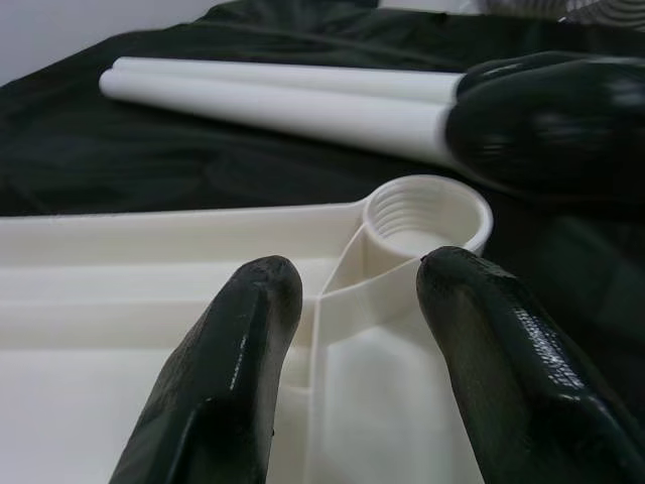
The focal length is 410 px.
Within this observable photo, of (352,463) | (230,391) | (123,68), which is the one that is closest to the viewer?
(230,391)

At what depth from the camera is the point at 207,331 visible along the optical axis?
66 millimetres

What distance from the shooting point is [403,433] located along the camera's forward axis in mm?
105

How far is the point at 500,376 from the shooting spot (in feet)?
0.21

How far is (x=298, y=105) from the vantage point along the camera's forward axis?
273 mm

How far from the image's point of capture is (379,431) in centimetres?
10.6

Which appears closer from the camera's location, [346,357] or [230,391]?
[230,391]

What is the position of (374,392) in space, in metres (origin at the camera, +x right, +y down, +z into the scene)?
(0.014, 0.042, 0.113)

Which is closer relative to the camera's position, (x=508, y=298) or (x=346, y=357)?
(x=508, y=298)

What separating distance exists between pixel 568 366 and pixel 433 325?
0.04 meters

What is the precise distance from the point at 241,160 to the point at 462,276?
227mm

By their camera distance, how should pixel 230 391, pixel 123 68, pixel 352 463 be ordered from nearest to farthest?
pixel 230 391 < pixel 352 463 < pixel 123 68

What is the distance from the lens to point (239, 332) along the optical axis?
0.215ft

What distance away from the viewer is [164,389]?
0.06 m

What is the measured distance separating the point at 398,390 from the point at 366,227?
5.2 cm

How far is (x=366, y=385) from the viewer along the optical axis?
115 mm

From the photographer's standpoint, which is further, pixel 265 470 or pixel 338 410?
pixel 338 410

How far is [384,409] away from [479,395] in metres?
0.04

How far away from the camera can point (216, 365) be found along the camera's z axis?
0.198 ft

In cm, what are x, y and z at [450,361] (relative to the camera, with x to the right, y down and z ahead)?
(2.6, 2.5, 8.4)

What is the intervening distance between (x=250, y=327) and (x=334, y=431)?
5.6 centimetres

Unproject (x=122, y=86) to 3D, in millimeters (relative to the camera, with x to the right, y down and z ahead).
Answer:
(-183, -140, 371)
